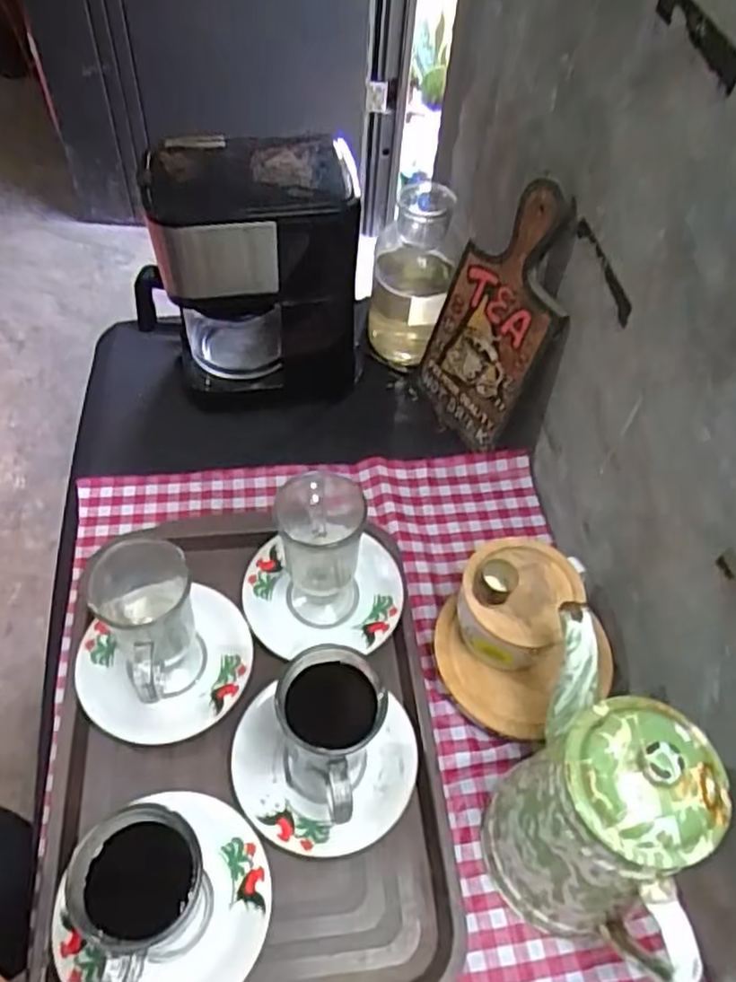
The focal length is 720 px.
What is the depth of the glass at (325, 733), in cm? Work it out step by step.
Edge pixels: (333, 645), (333, 824)
Actual size ≈ 13.1 cm
Size in the image = 824 − 645 = 179 px
Depth = focal length × actual size / size in the image = 720 × 13.1 / 179 = 52.7 cm
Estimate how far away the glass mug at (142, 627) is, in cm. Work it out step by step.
Edge pixels: (124, 539), (168, 697)
Actual size ≈ 13.1 cm
Size in the image = √((168 − 124)² + (697 − 539)²) = 164 px
Depth = focal length × actual size / size in the image = 720 × 13.1 / 164 = 57.5 cm
